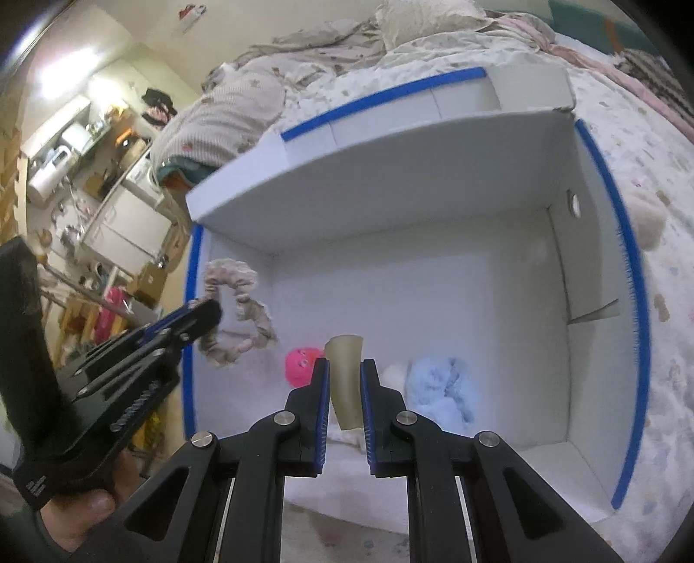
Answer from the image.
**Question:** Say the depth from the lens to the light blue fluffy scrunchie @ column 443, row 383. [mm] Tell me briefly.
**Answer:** Estimated at 180 mm.

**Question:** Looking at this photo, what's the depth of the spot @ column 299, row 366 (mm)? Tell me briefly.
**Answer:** The depth is 238 mm.

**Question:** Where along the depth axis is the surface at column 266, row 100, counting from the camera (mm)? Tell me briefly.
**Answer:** 638 mm.

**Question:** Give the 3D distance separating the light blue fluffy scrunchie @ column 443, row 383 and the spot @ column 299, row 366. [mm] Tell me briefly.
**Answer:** 127 mm or so.

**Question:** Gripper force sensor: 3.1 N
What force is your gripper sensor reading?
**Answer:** My gripper force sensor is reading 3.1 N.

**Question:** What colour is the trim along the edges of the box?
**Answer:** The trim along the edges of the box is blue.

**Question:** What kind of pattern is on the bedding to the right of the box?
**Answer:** The bedding has a floral-looking print on a pale background.

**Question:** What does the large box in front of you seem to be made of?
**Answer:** It seems to be made of cardboard.

